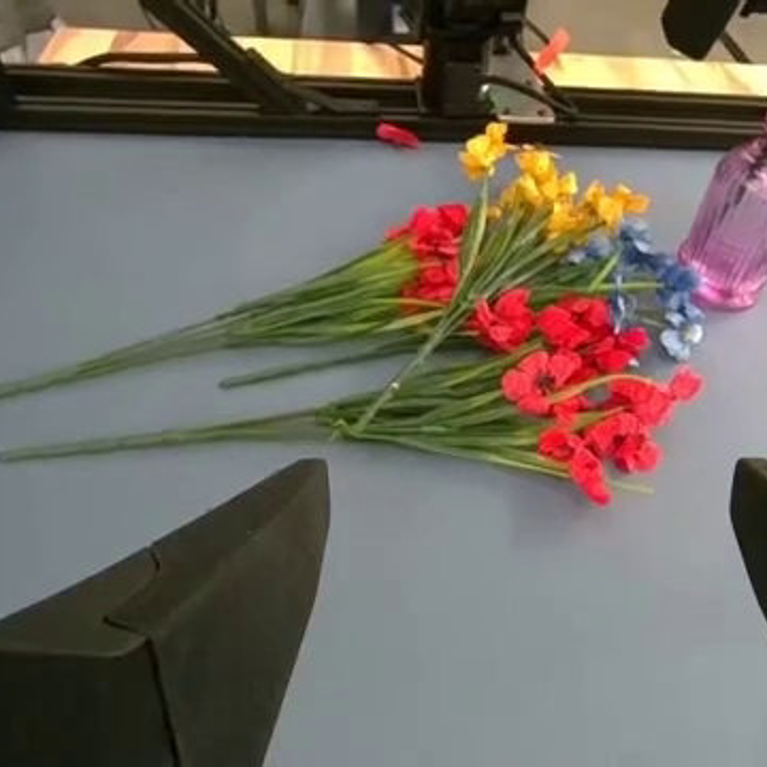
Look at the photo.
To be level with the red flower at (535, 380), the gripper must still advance 24.8 cm.
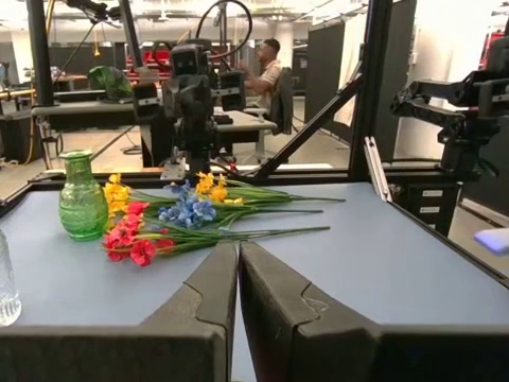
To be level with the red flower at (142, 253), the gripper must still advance 30.8 cm.
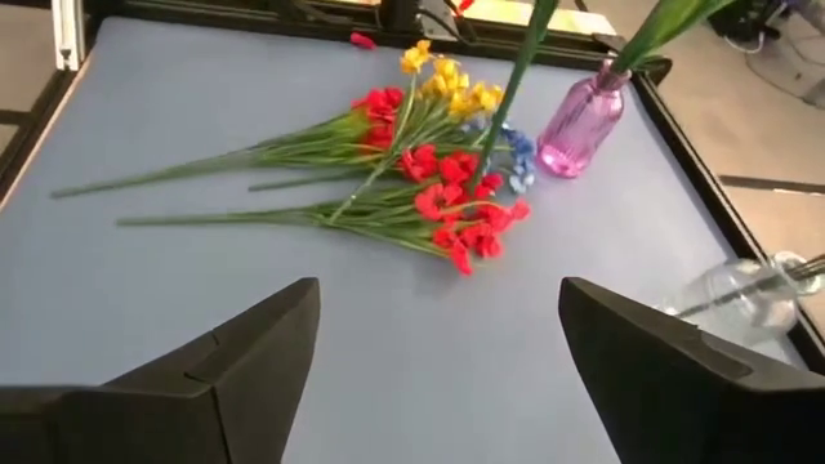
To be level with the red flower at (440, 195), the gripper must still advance 27.5 cm.
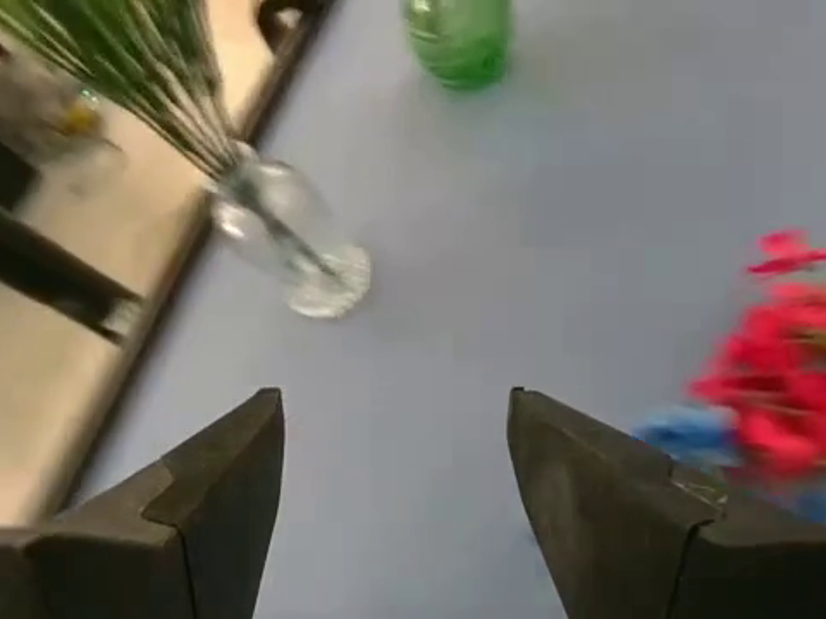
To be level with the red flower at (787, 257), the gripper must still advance 13.7 cm.
